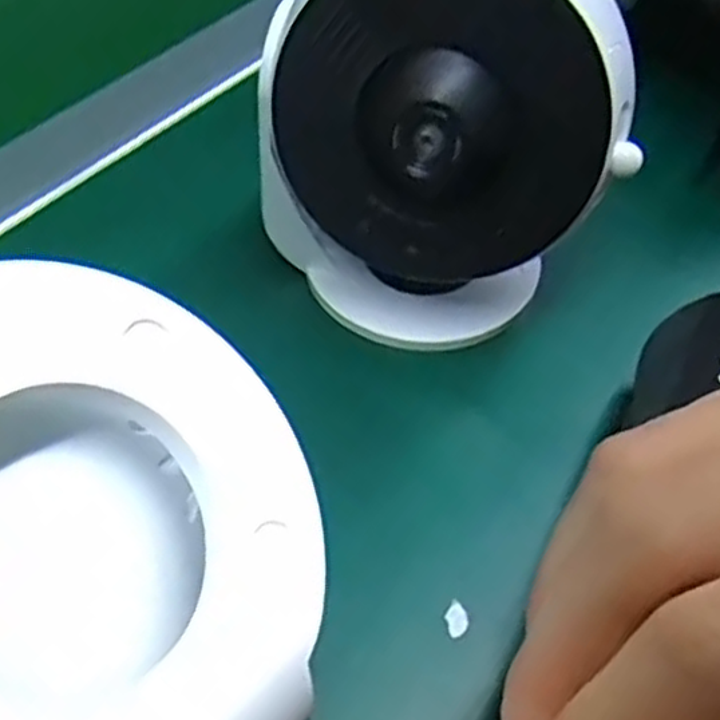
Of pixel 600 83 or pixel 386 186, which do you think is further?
pixel 386 186

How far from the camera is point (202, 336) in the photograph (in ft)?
0.512

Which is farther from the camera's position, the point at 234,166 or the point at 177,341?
the point at 234,166

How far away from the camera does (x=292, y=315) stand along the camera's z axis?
324mm

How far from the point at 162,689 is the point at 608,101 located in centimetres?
19.1

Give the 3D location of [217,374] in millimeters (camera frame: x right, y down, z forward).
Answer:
(-25, 2, 156)

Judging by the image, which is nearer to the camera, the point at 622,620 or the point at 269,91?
the point at 622,620

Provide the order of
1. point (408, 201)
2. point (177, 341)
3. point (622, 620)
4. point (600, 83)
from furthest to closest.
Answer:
point (408, 201)
point (600, 83)
point (177, 341)
point (622, 620)

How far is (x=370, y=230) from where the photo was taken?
278mm

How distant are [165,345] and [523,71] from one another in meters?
0.144

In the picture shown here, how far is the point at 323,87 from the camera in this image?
0.849 ft

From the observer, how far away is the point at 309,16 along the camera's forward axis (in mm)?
252

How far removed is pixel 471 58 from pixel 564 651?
17.5cm

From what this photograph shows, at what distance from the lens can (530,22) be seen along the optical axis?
0.778ft

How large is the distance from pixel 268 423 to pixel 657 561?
0.237 ft

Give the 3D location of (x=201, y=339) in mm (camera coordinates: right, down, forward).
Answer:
(-28, -4, 156)

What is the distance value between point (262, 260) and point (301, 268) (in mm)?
15

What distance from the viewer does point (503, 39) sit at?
24.1 cm

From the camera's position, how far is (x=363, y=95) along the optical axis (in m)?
0.257

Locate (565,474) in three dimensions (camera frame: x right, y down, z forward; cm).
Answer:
(6.7, 3.8, 29.4)

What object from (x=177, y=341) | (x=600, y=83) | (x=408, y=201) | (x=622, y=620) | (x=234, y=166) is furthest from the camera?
(x=234, y=166)

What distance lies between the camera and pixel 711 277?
349 millimetres

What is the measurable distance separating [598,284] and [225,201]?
5.42 inches
